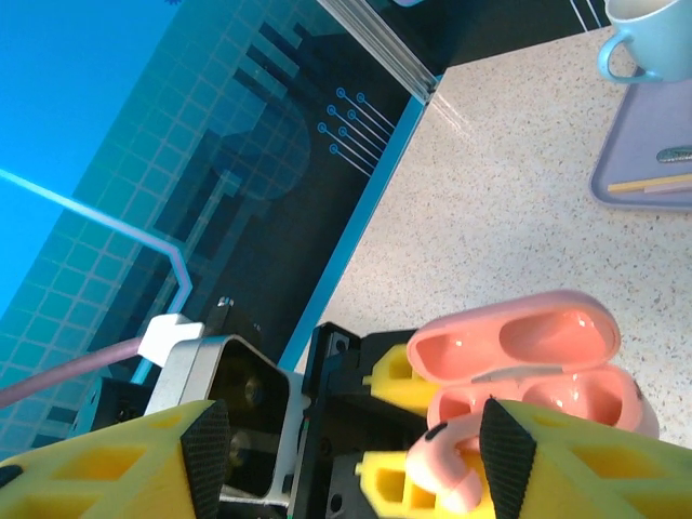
In the actual world, the lilac mat near <649, 162> is how far from the point at <108, 120> in centimetres? Leave out the unit.
Answer:
66.2
From the camera's point of view, is the case near <530, 362> more than 22 centimeters away? True or false?
Answer:
False
Report the depth value at the lilac mat near <649, 162>. In centimetres, please. Leave out the unit.
Answer:
42.2
I'd like to know the distance between the case near <530, 362> and the point at <588, 353>. In centimetres, please. Leave out the unit.
Answer:
1.5
what depth is the point at <563, 93> at
In centimetres, please. Leave out the unit.
Answer:
54.9
How far would I have to move to get from the point at <563, 93> to the point at <524, 35> in a straight line in centimetres? Leave out the unit.
Answer:
14.2
is the point at <588, 353> nearer to camera compared to the point at <524, 35>
True or false?
Answer:
True
What's the distance to the point at <377, 147> from the camera position in centimetres? Leave out the unit.
Answer:
82.9
